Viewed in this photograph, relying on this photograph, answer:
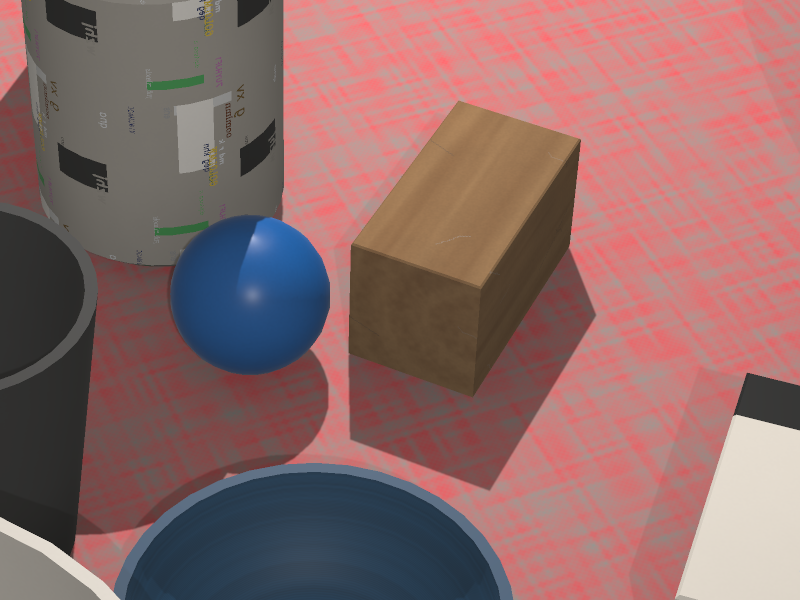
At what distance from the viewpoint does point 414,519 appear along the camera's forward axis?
1.878 feet

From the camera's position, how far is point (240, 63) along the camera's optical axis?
0.627 m

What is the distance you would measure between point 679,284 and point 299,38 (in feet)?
0.517

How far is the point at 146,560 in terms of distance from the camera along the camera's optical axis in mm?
555

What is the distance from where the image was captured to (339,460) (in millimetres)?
618

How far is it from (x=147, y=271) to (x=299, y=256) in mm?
68

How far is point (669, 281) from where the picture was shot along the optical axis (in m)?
0.673

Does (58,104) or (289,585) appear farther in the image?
(58,104)

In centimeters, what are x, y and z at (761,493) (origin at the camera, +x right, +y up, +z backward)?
(8.5, -4.6, -55.6)

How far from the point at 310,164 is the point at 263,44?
0.080m

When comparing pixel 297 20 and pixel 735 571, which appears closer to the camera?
pixel 735 571

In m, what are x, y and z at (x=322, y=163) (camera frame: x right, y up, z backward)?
(-0.023, 0.041, -0.706)

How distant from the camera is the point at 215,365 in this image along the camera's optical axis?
0.627 meters

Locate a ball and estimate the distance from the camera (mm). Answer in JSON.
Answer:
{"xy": [250, 294], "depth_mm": 610}

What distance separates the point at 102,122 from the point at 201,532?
124mm

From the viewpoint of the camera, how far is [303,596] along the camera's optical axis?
57.8 centimetres

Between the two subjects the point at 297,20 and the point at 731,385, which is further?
the point at 297,20

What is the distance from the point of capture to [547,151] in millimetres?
649
